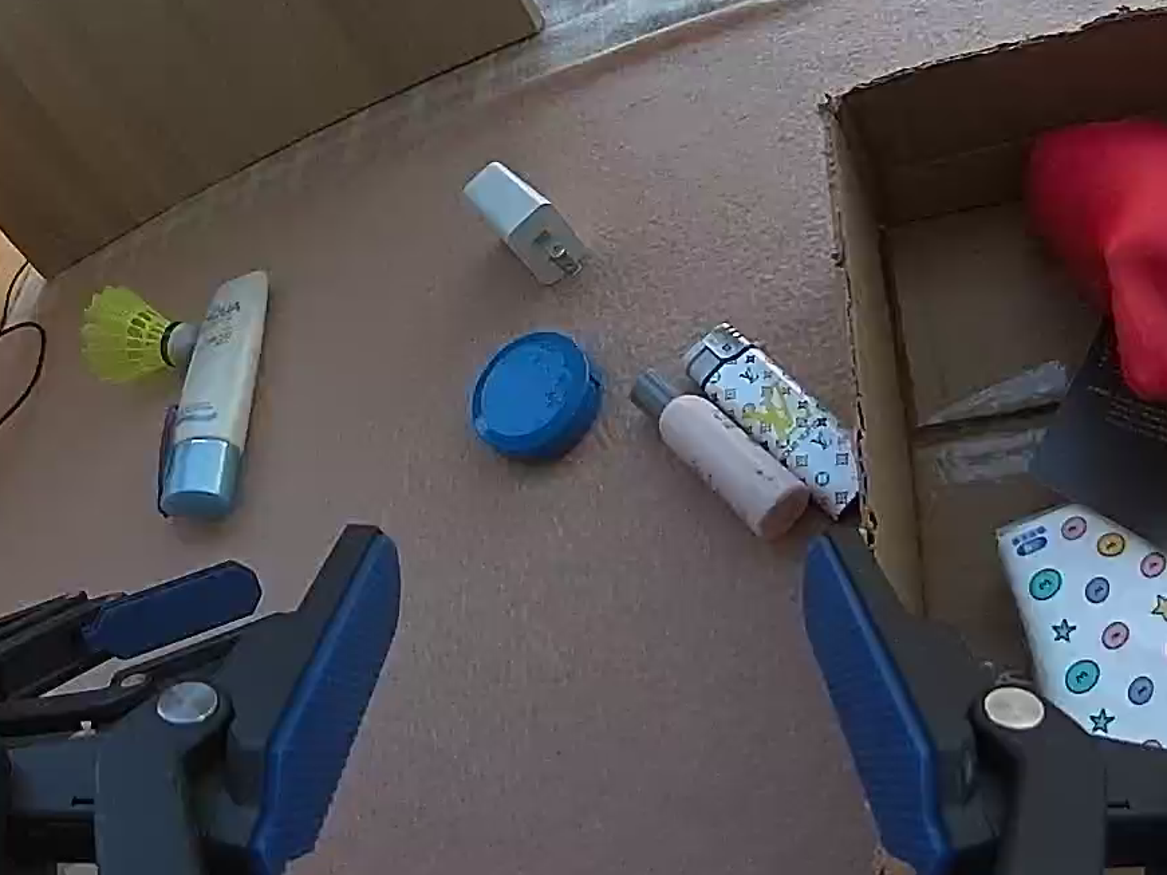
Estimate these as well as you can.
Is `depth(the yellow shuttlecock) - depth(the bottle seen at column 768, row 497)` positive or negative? Positive.
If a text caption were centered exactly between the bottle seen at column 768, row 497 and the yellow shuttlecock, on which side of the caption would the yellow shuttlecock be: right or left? Left.
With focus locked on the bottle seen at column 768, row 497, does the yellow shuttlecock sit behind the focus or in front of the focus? Behind the focus.
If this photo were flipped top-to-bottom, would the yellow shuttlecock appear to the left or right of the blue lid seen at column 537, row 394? Left.
